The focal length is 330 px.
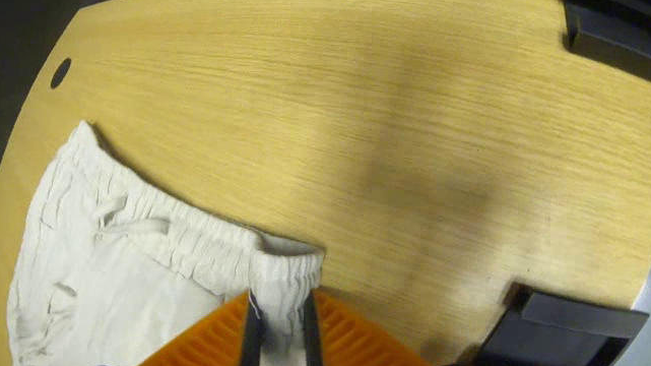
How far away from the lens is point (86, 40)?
330mm

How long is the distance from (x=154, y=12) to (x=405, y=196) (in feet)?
1.111

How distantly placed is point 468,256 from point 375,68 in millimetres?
124

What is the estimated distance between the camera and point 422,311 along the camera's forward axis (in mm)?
135

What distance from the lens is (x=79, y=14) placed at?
39.0 cm

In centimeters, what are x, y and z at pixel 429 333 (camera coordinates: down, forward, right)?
(7.9, 13.0, 5.0)

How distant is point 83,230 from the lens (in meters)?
0.203

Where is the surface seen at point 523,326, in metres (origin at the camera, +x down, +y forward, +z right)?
(0.071, 0.107, 0.087)

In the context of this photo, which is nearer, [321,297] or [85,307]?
[321,297]

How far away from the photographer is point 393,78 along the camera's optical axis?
169 millimetres

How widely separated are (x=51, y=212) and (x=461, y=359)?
0.351 m

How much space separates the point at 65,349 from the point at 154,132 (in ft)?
0.747

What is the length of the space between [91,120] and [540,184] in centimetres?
36.5

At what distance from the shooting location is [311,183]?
169mm

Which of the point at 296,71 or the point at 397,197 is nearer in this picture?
the point at 397,197

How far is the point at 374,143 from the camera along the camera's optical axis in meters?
0.164

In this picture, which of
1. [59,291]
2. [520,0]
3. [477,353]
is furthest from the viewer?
[59,291]

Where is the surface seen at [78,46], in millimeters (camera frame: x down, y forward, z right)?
(-227, 337, -360)

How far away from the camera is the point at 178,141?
20.7cm

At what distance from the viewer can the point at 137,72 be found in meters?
0.250

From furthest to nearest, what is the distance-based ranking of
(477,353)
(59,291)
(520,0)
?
(59,291)
(520,0)
(477,353)

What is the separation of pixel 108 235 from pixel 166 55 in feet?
0.598

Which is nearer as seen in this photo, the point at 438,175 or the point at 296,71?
the point at 438,175
